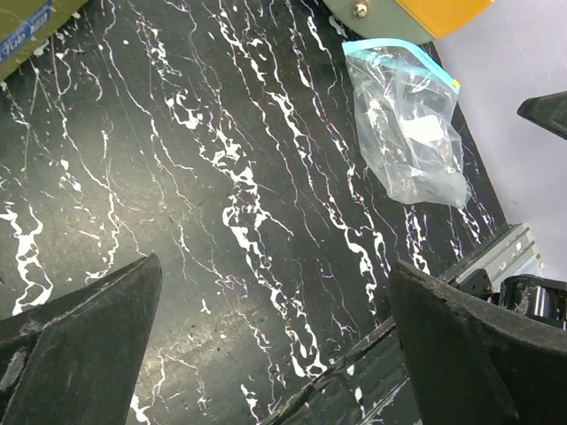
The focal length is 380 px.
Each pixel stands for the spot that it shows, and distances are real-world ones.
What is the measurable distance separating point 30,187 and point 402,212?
18.21 inches

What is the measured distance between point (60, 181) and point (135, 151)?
7.3 cm

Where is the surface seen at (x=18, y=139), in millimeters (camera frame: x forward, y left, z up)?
(320, 226, 62)

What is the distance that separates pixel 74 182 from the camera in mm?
337

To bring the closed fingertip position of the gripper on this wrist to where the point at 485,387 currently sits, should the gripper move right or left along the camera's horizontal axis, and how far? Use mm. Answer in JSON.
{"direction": "right", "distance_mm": 46}

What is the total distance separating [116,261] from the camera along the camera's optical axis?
13.47 inches

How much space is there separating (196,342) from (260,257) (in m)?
0.111

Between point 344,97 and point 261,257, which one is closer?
point 261,257

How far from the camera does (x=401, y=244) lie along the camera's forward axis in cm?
55.1

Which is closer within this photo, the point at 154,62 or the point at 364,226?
the point at 154,62

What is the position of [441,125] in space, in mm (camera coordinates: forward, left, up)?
(598, -246, 136)

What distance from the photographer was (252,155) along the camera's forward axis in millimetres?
445

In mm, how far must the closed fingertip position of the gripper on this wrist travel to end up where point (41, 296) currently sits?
253

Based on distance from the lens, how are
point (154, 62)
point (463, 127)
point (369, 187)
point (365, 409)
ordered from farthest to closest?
point (463, 127) → point (369, 187) → point (365, 409) → point (154, 62)

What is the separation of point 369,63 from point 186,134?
0.850 feet

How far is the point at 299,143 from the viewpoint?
0.488m

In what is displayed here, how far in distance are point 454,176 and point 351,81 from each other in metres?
0.204

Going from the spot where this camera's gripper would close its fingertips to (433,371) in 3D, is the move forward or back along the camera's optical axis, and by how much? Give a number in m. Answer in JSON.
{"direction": "back", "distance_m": 0.045}

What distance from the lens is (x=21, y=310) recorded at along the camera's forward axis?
0.972 ft

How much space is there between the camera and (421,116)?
1.886 ft

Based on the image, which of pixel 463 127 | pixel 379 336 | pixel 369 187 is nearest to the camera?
pixel 379 336

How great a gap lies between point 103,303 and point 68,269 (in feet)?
0.847

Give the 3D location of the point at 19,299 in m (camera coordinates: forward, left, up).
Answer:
(0.297, 0.209, -0.069)

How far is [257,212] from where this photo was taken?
0.432 metres

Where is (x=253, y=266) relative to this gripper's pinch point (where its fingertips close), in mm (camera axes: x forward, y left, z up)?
(267, 28, -38)

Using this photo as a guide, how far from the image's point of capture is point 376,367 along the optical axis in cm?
48.1

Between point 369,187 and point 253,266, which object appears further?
point 369,187
